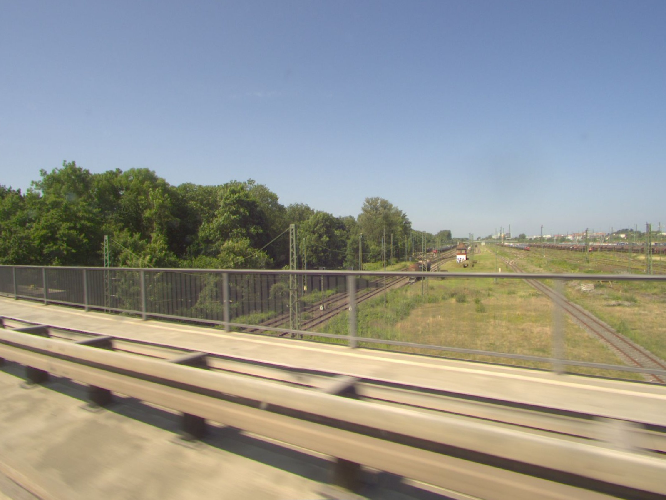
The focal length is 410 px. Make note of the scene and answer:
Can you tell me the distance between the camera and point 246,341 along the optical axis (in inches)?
1693

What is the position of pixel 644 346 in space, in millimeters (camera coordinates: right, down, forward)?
(28908, 8580, 38386)

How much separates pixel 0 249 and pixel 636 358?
6394cm

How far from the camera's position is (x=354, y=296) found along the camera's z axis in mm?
5312

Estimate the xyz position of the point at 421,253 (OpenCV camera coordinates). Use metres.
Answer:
(14.58, 0.56, 67.49)

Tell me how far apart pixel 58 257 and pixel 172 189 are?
103 feet

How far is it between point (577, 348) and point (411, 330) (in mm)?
15756

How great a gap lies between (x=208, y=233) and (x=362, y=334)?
1792 inches

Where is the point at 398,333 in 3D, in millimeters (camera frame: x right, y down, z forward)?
(6898, 8453, 43049)

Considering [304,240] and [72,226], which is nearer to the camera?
[72,226]

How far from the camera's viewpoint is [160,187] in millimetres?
68942

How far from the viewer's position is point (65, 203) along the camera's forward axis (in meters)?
56.7

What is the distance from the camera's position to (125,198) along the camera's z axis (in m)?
68.9

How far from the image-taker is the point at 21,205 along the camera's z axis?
50812 millimetres

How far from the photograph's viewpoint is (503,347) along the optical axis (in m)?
37.4

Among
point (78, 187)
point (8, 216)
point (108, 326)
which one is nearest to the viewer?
point (108, 326)

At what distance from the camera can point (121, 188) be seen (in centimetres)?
7784

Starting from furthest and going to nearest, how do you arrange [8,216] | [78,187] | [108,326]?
[78,187] → [8,216] → [108,326]

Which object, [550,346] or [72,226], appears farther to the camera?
[72,226]

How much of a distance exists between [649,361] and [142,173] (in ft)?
245

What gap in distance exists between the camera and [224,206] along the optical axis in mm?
75250

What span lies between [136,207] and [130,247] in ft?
57.2

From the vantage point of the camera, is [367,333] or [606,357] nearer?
[606,357]
